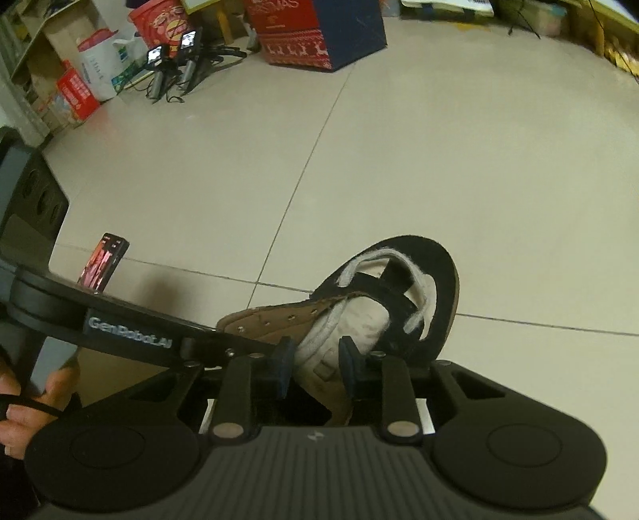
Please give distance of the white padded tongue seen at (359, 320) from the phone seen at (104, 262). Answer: 37.0cm.
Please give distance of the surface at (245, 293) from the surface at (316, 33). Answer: 47.5cm.
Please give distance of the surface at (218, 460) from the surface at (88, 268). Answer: 44.9cm.
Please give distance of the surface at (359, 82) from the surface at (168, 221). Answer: 38.2cm.
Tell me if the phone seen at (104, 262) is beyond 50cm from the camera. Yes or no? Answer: No.
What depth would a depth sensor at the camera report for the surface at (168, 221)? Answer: 35.8cm.
